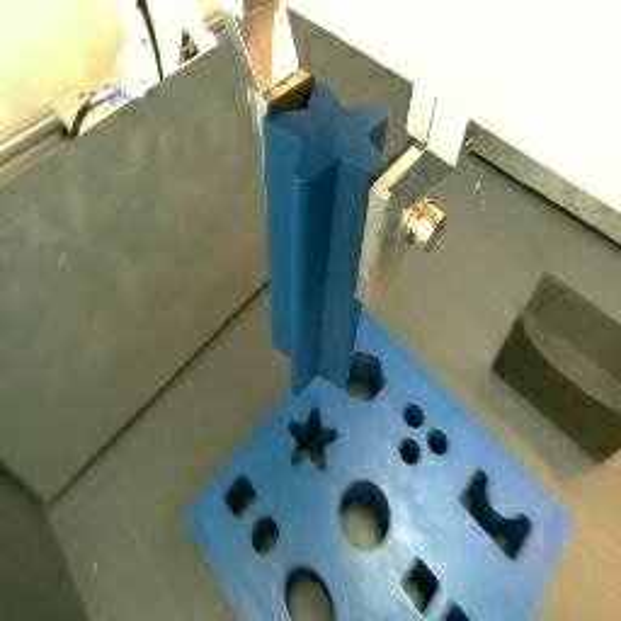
The distance from the camera to pixel (602, 306) is 46 centimetres.
The distance from the camera to the flat blue board at (522, 522) is 31 centimetres.
The distance from the camera to pixel (139, 588) is 34 centimetres.
The distance from the camera to pixel (229, 413) is 42 centimetres.
The distance from the camera to pixel (195, 265) is 44 centimetres.
The distance from the camera to pixel (86, 178) is 38 centimetres.
From the viewpoint of this photo, pixel (350, 241) is 13 centimetres away.
